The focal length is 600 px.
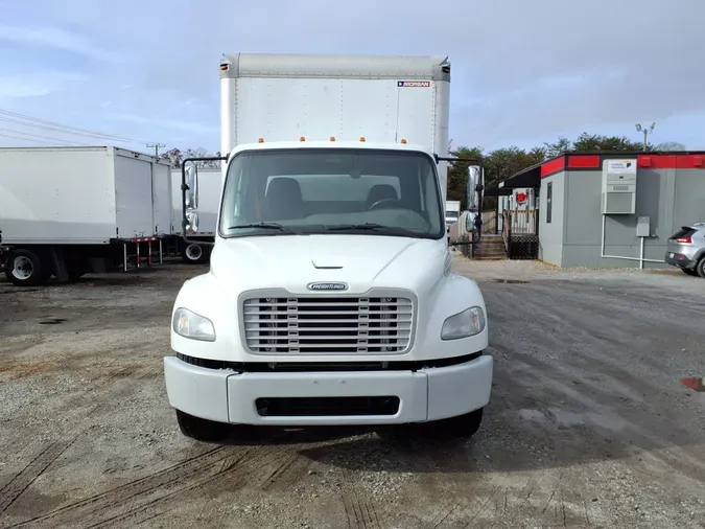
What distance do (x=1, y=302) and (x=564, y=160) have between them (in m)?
16.1

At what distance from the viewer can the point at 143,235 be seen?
16078mm

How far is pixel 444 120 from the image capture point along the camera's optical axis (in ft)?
20.5

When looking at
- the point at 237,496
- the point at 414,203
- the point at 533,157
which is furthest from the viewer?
the point at 533,157

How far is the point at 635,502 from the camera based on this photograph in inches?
143

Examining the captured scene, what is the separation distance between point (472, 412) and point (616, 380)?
287 centimetres

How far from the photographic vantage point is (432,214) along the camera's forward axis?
16.4ft

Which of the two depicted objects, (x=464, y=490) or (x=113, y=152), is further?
(x=113, y=152)

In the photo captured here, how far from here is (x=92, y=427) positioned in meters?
4.90

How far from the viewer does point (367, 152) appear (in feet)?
17.3

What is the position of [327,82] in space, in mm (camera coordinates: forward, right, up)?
(6234, -262, 1907)

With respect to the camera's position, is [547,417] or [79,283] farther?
[79,283]

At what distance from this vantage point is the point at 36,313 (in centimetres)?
1096

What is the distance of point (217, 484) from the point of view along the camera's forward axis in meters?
3.87

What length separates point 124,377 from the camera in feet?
20.9

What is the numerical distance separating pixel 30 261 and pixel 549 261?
15952 mm

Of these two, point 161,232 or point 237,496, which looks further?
point 161,232

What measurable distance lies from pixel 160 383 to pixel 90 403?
76 centimetres

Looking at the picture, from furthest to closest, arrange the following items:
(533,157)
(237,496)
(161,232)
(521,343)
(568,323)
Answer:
(533,157) > (161,232) > (568,323) > (521,343) > (237,496)

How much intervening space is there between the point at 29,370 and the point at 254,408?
429 cm

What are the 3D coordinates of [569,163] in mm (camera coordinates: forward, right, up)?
(18984, 6921, 3211)

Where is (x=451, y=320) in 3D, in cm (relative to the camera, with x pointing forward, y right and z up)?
(390, 65, -37)

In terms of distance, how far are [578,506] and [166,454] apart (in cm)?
281
